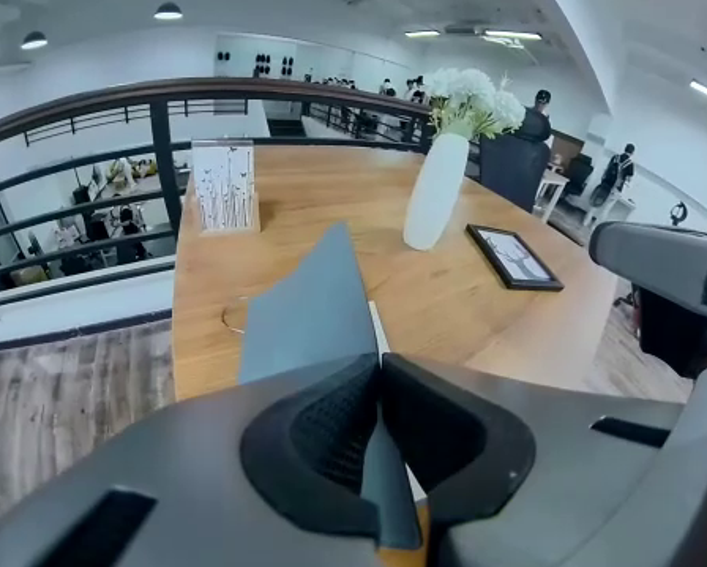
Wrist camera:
The spot at pixel (368, 35) farther than the spot at pixel (497, 299) by?
Answer: That's about 351.5 centimetres.
The spot at pixel (491, 266) farther than the spot at pixel (450, 360) by?
Answer: That's about 15.8 centimetres.
The spot at pixel (215, 195) farther than the spot at pixel (216, 376) by?
Answer: That's about 11.4 centimetres.
Give an estimate of the distance between the spot at pixel (497, 299) and the spot at pixel (368, 35).
Answer: ~686.0 centimetres
